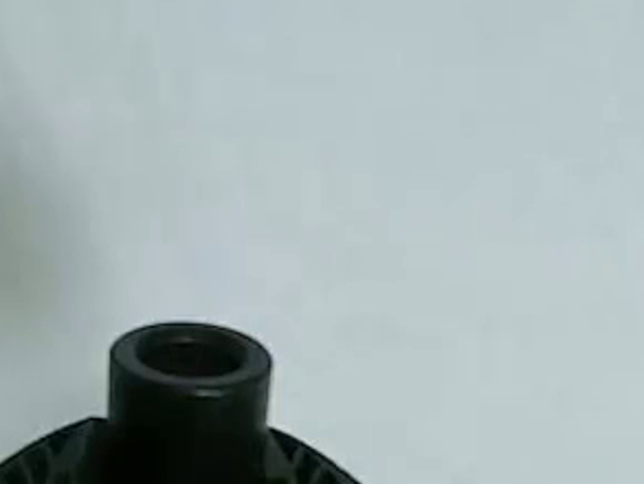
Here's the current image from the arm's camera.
- How far does the camera sit from the point at [453, 284]?
[A] 0.177m [B] 0.115m
- [A] 0.177m
- Check whether the distance from the camera to the point at [262, 144] exceeds 0.4m.
[A] No [B] Yes
- [A] No
- what depth is the point at [475, 284] at
[A] 0.177m [B] 0.278m [C] 0.113m
- [A] 0.177m
- what is distance between the point at [297, 75] and the point at [565, 45]
[A] 0.013m [B] 0.024m [C] 0.043m
- [C] 0.043m
- What's the camera's distance to the point at [612, 45]?
[A] 0.168m [B] 0.346m [C] 1.460m [D] 0.711m
- [A] 0.168m
